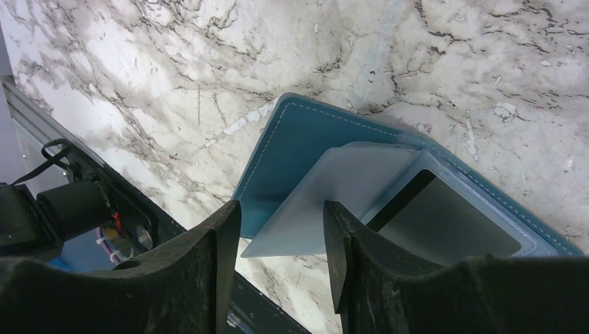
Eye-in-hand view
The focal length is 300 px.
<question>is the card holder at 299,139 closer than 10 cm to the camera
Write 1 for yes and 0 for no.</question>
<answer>0</answer>
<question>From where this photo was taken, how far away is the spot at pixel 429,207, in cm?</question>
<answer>14.6 cm</answer>
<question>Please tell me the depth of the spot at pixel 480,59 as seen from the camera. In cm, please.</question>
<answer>12.6 cm</answer>
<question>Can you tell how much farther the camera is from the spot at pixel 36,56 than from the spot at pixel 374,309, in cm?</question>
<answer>31.3 cm</answer>
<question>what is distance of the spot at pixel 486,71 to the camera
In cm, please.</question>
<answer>12.6 cm</answer>
